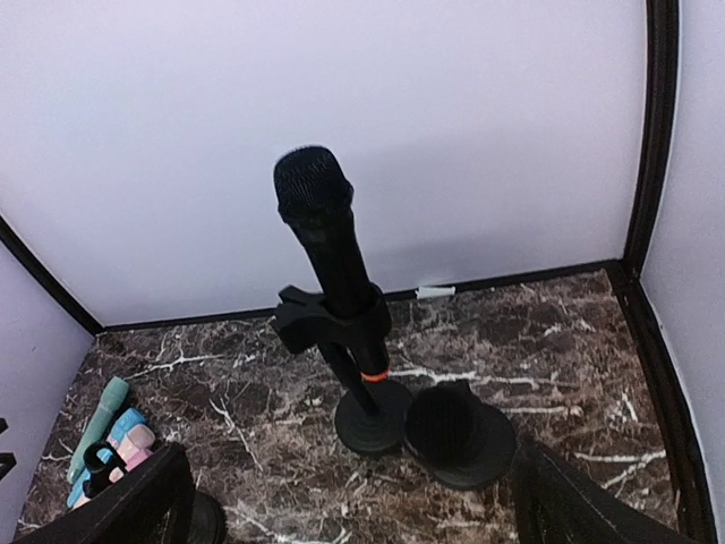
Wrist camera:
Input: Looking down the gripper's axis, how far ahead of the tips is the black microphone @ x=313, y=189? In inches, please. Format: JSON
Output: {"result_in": 6.5}
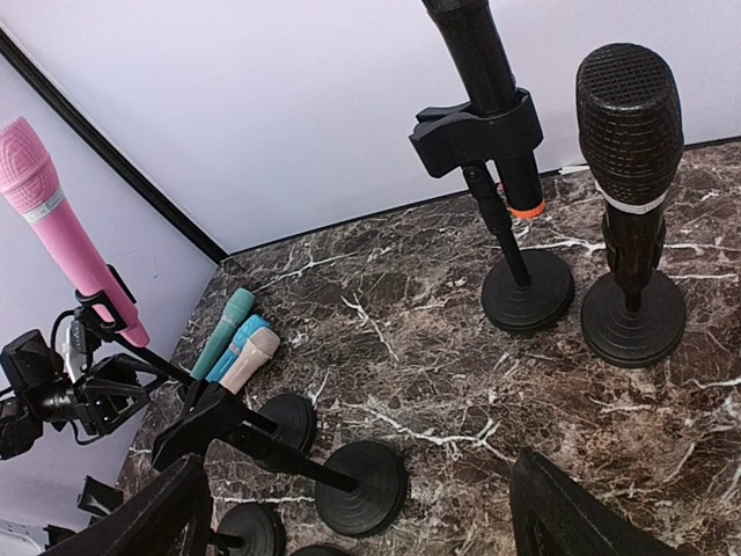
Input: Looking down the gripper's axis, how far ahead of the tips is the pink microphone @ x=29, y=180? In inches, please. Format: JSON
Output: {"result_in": 5.7}
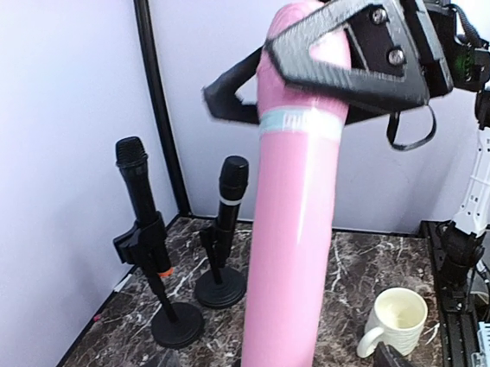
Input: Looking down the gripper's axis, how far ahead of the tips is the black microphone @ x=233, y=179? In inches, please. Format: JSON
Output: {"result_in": 13.8}
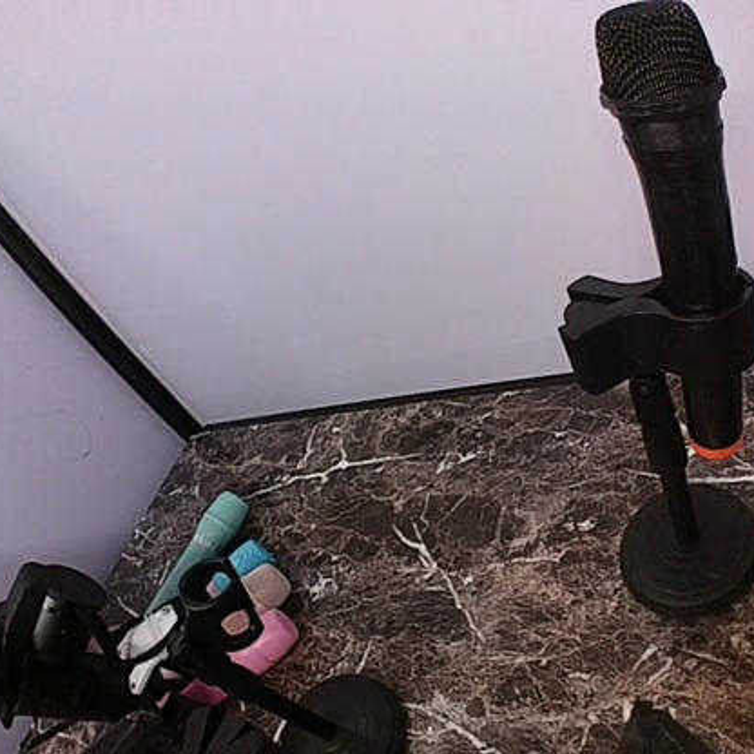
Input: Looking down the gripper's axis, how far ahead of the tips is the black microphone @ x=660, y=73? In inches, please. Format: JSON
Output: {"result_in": 6.1}
